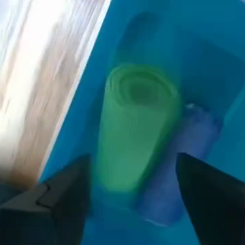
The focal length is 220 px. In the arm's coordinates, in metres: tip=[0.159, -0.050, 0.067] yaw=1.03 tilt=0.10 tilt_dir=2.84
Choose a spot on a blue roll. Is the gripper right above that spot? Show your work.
Blue roll: at (166, 186)
Where the gripper would land: (131, 121)
Offset right in the image ≈ 0.027 m
Offset up in the image ≈ -0.045 m
Image right, in the arm's axes = (cos(yaw), sin(yaw)) = (cos(1.03), sin(1.03)) = (0.515, 0.857)
Image up, in the arm's axes = (-sin(yaw), cos(yaw)) = (-0.857, 0.515)
Move = offset right · image right + offset up · image up = 0.027 · (0.515, 0.857) + (-0.045) · (-0.857, 0.515) = (0.052, 0.000) m
Target = tip + move = (0.159, -0.050) + (0.052, 0.000) = (0.211, -0.050) m
Distance to move = √(0.052² + 0.000²) = 0.052 m
Lined up (within 0.02 m)? 0.052 ≥ 0.02, so no
